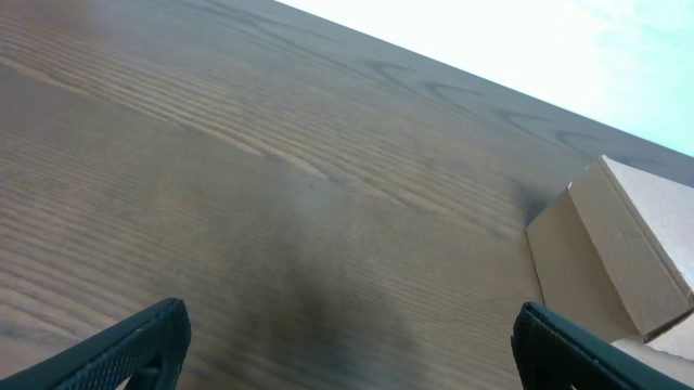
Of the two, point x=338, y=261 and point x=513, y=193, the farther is point x=513, y=193.
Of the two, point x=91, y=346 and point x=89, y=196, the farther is point x=89, y=196.
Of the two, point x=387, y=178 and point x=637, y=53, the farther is point x=637, y=53.
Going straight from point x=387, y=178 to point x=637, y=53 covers forty-six centimetres.
